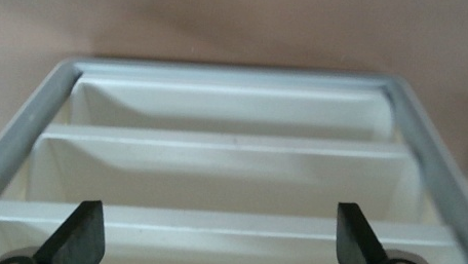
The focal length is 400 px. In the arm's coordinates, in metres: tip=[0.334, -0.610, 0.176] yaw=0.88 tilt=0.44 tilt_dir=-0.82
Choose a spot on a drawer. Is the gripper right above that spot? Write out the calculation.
Drawer: pixel (231, 99)
Spot straight below the gripper: (244, 36)
Gap right in the picture ≈ -0.010 m
Gap up in the picture ≈ -0.043 m
Picture right, in the arm's axes = (cos(yaw), sin(yaw)) = (cos(0.88), sin(0.88)) = (0.637, 0.771)
Picture up, in the arm's axes = (-sin(yaw), cos(yaw)) = (-0.771, 0.637)
Move = gap right · picture right + gap up · picture up = -0.010 · (0.637, 0.771) + (-0.043) · (-0.771, 0.637) = (0.027, -0.035) m
Target = tip + move = (0.334, -0.610) + (0.027, -0.035) = (0.361, -0.645) m
Length of the move = √(0.027² + (-0.035)²) = 0.044 m
Lined up (within 0.02 m)? 0.044 ≥ 0.02, so no
